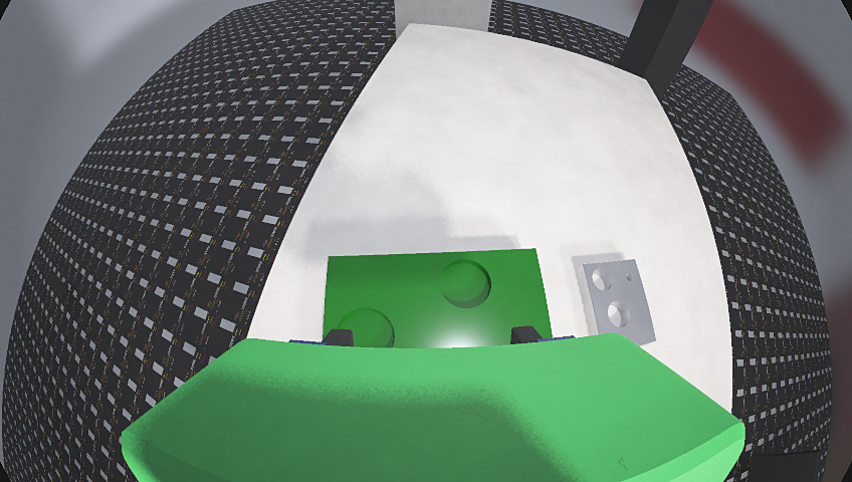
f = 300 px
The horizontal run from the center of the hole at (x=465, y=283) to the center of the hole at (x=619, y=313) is 148 mm.
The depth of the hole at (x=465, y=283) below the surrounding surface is 8 mm.
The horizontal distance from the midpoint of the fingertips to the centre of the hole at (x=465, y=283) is 65 mm.
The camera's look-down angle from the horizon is 62°.
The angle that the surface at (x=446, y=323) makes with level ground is 0°.
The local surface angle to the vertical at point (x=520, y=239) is 90°.
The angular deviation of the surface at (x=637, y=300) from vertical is 90°.
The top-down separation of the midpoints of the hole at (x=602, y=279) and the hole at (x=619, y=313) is 36 mm.
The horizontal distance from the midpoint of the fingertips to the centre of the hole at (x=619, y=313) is 176 mm.
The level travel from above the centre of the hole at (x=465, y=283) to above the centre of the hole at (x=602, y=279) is 133 mm.
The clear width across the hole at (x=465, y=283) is 41 mm.
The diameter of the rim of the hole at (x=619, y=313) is 26 mm.
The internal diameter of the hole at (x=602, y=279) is 23 mm.
